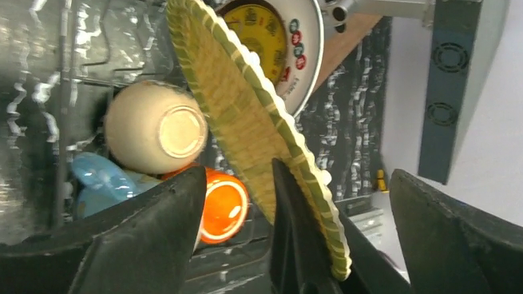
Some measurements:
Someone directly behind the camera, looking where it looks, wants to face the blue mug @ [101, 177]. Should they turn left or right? left
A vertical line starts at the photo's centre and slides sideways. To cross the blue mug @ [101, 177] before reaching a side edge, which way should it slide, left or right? left
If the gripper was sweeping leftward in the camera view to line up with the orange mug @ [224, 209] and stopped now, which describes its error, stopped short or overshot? stopped short
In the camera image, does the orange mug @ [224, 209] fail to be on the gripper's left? no
